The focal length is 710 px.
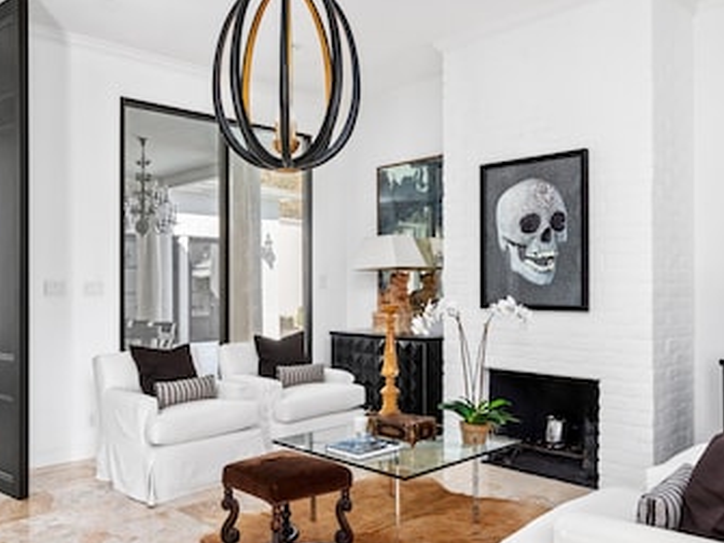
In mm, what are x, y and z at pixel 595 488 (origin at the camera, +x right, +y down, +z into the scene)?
(1397, 1299, 4291)

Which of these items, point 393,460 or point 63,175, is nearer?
point 393,460

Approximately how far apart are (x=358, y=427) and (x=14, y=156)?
2.55 metres

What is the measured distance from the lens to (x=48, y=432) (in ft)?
15.7

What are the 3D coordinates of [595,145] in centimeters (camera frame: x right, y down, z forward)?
(141, -76, 435)

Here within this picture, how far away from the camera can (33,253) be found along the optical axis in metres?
4.76

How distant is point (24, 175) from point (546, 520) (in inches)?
134

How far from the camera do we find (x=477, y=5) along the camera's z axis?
4522mm

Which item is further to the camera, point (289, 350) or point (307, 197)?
point (307, 197)

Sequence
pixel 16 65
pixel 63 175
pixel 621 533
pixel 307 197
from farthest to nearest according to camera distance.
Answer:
pixel 307 197
pixel 63 175
pixel 16 65
pixel 621 533

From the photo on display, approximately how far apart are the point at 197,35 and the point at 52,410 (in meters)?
2.78

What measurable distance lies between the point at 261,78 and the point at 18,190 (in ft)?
8.09

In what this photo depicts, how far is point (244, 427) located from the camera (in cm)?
445

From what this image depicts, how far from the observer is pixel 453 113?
512 cm

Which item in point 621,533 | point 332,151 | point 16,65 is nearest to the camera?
point 621,533

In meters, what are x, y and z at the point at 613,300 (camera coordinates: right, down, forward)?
(1.48, 0.17, 4.25)

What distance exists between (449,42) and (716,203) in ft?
6.79

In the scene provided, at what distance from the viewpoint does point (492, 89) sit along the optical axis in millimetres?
4886

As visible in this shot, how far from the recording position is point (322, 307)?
650 cm

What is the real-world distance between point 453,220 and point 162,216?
7.33ft

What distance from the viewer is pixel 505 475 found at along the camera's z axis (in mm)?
4570

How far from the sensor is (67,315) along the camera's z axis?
492 cm

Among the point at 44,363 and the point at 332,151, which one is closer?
the point at 332,151
